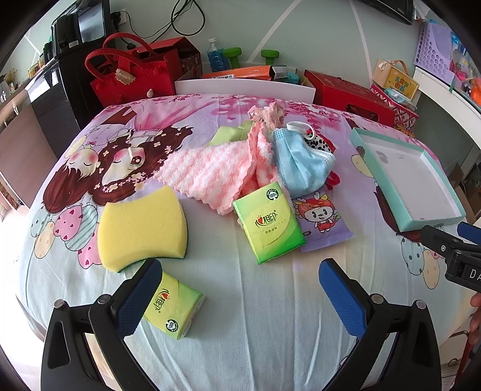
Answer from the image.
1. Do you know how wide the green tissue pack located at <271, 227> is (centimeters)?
A gripper closing on the green tissue pack located at <271, 227> needs an opening of about 4.6 cm.
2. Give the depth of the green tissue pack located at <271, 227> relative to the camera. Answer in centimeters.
From the viewpoint of this photo, the green tissue pack located at <271, 227> is 16.2 cm away.
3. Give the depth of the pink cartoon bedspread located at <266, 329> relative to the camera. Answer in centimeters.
The camera sees the pink cartoon bedspread located at <266, 329> at a depth of 13.7 cm.
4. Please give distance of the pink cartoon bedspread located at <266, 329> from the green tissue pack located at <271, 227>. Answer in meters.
The actual distance between the pink cartoon bedspread located at <266, 329> and the green tissue pack located at <271, 227> is close to 0.093 m.
